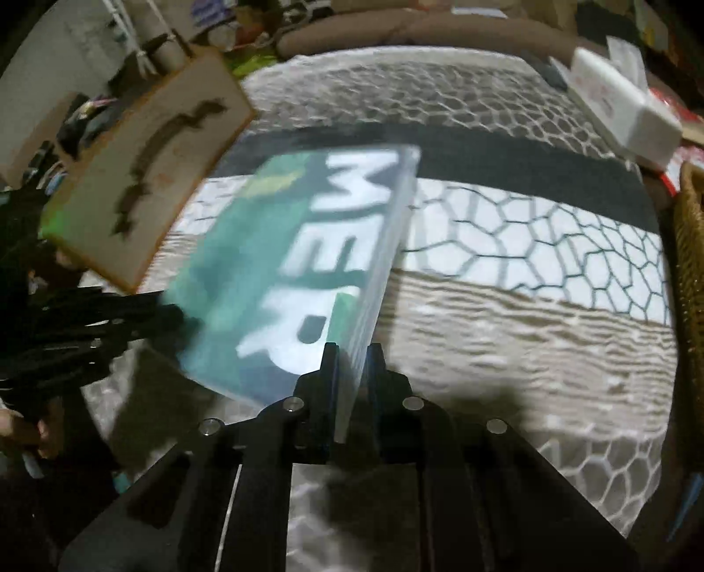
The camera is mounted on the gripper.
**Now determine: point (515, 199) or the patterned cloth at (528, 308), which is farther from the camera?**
point (515, 199)

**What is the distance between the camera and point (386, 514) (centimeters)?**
11.5

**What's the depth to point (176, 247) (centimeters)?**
26.6

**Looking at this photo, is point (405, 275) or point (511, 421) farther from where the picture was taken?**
point (405, 275)

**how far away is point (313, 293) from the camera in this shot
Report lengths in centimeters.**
16.5

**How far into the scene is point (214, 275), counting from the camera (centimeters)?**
19.5

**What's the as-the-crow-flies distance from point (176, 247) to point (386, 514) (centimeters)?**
32.1

